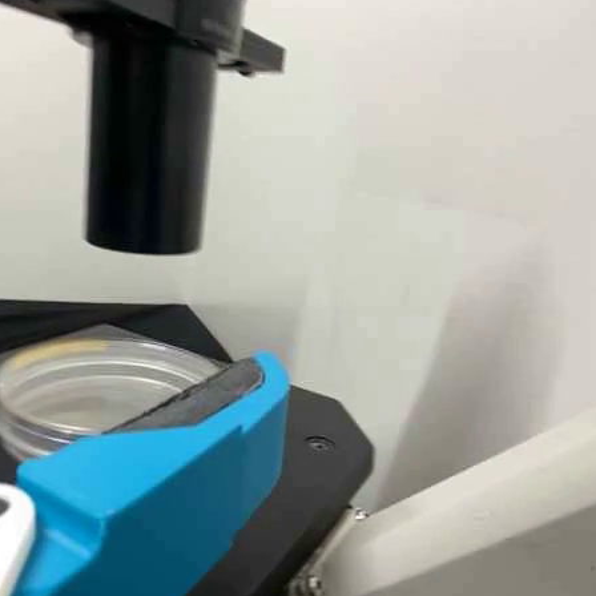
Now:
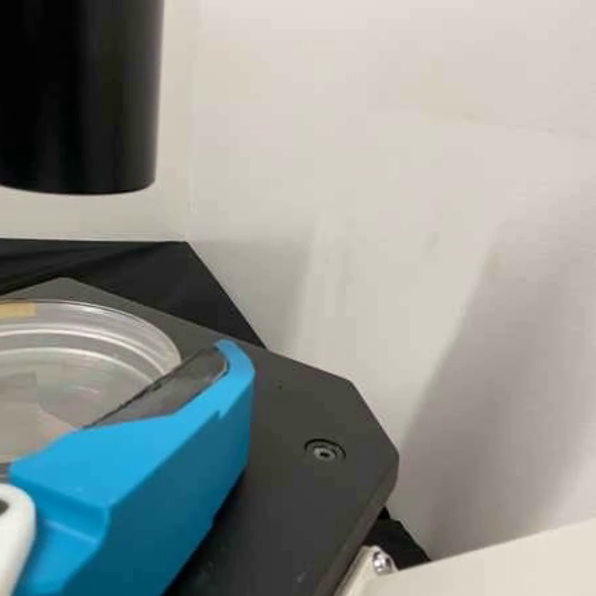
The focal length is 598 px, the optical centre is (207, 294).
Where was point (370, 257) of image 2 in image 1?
[354, 312]
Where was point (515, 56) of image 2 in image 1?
[460, 151]
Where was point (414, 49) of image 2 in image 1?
[383, 142]
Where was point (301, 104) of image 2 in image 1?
[291, 183]
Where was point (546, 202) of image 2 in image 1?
[488, 264]
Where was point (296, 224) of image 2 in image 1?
[289, 285]
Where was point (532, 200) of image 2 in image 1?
[479, 262]
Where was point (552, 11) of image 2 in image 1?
[486, 118]
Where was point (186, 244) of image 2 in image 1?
[186, 306]
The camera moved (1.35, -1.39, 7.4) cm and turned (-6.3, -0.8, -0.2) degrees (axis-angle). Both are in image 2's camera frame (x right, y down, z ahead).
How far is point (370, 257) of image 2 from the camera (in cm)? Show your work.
Match in image 1: (354, 312)
Lens distortion: small
Corrected for the turn = (354, 312) rotated by (6.3, 0.8, 0.2) degrees = (363, 247)
Parallax in y = 247 − 257 = -10 px
Pixels from centre = 247 − 294 = -47 px
Depth = (focal length × move down − pixels from centre × move ahead) ÷ parallax = (598 × (-1.39) − (-47) × 7.4) ÷ (-10) = (-831.22 − (-347.8)) ÷ (-10) = -483.42 ÷ (-10) = 48.3 cm
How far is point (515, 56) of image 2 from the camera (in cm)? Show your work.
Match in image 1: (460, 151)
Lens distortion: small
Corrected for the turn = (460, 151) rotated by (6.3, 0.8, 0.2) degrees = (479, 79)
Parallax in x = 479 − 515 = -36 px
Pixels from centre = 479 − 207 = 272 px
Depth = (focal length × move right − pixels from centre × move ahead) ÷ parallax = (598 × 1.35 − 272 × 7.4) ÷ (-36) = (807.3 − 2012.8) ÷ (-36) = -1205.5 ÷ (-36) = 33.5 cm
